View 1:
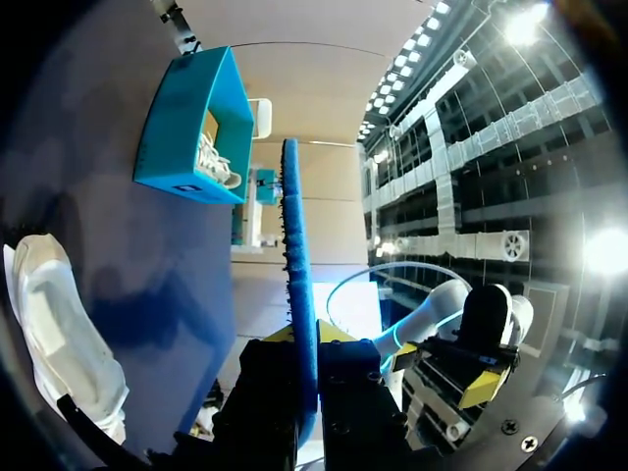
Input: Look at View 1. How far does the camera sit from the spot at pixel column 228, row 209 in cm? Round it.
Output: 85
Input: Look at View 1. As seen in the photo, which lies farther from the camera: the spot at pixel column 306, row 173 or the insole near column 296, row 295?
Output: spot at pixel column 306, row 173
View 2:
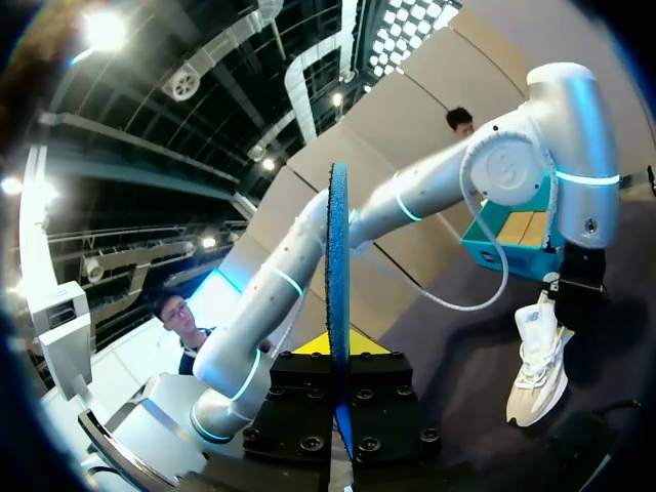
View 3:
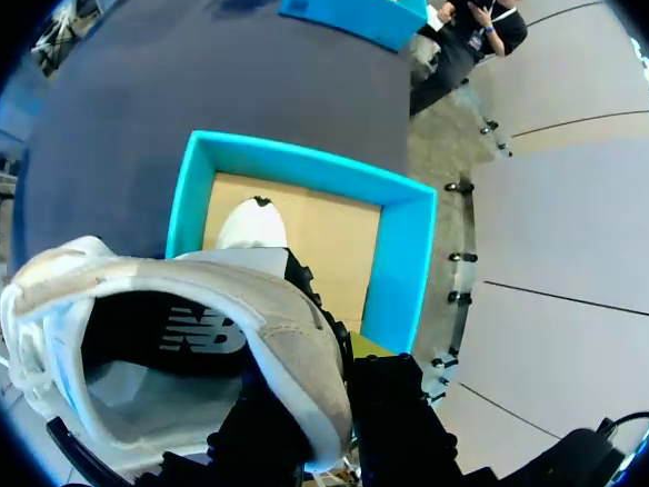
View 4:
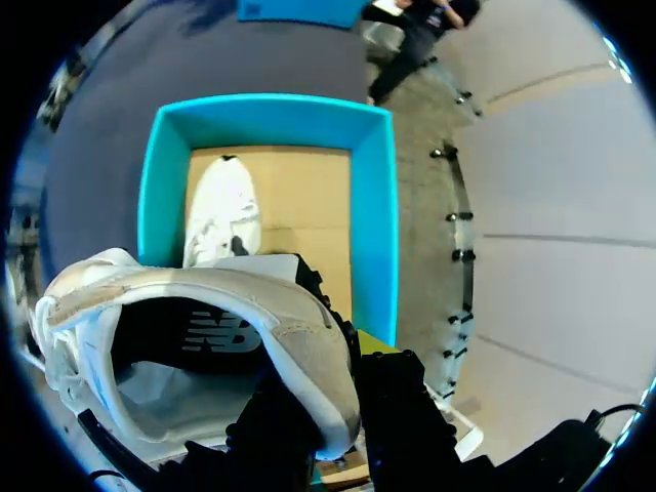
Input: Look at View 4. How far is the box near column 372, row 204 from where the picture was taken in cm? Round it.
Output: 29
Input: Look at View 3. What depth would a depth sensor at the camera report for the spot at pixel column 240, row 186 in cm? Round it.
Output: 34
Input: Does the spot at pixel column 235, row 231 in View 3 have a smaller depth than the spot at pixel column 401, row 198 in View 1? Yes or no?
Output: yes
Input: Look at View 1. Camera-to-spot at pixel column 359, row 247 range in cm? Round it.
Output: 236
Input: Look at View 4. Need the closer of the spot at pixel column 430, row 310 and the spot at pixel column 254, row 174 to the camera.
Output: spot at pixel column 254, row 174
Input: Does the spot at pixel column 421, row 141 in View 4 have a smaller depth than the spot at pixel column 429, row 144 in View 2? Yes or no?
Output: yes
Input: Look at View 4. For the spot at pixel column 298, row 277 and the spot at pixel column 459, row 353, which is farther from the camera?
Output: spot at pixel column 459, row 353
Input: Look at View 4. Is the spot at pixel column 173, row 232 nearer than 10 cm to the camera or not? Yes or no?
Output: no
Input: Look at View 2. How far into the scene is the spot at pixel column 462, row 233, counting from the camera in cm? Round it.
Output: 189
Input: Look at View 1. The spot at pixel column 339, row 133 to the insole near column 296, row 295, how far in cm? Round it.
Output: 290
